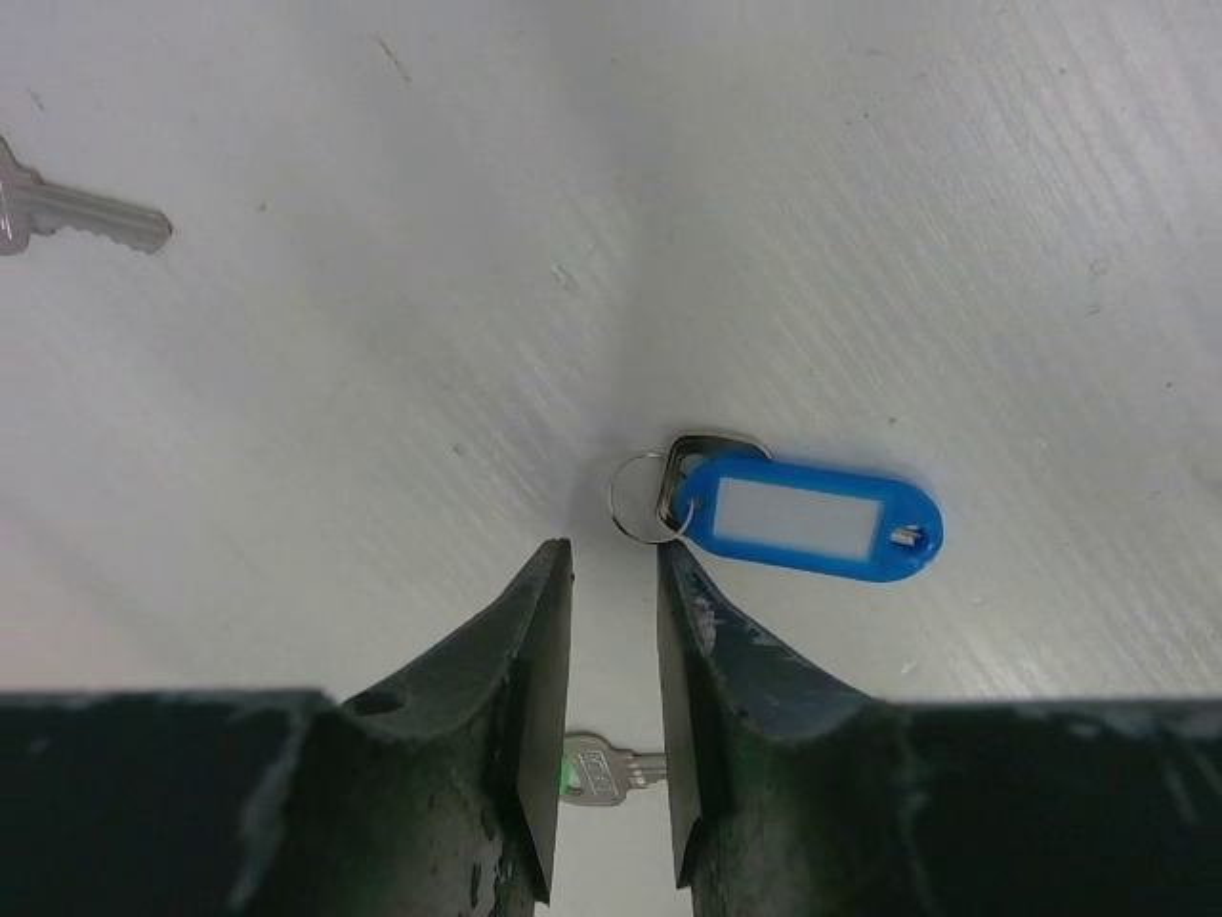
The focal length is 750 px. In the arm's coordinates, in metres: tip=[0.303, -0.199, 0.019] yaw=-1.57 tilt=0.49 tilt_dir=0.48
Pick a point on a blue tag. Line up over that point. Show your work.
Blue tag: pixel (837, 524)
Spot straight below the gripper: (616, 541)
Offset right in the picture ~ 0.043 m
Offset up in the picture ~ 0.010 m
Picture right, in the arm's axes = (cos(yaw), sin(yaw)) = (cos(-1.57), sin(-1.57)) = (0.001, -1.000)
Picture up, in the arm's axes = (-sin(yaw), cos(yaw)) = (1.000, 0.001)
Move = offset right * picture right + offset up * picture up = 0.043 * (0.001, -1.000) + 0.010 * (1.000, 0.001) = (0.010, -0.043) m
New position = tip + move = (0.303, -0.199) + (0.010, -0.043) = (0.313, -0.242) m
Distance to move = sqrt(0.010**2 + (-0.043)**2) = 0.044 m
Lined up to begin with (within 0.02 m)? 0.044 >= 0.02, so no
